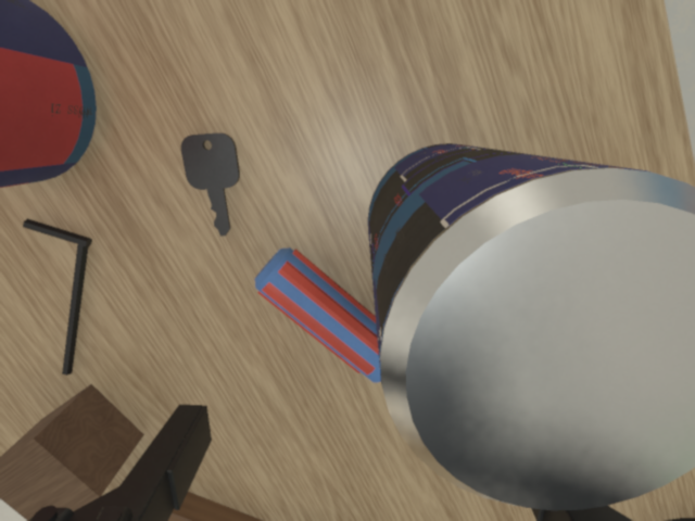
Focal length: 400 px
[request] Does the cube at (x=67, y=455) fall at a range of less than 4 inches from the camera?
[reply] no
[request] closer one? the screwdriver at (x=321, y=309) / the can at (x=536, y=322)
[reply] the can
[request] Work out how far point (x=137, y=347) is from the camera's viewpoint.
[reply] 8 inches
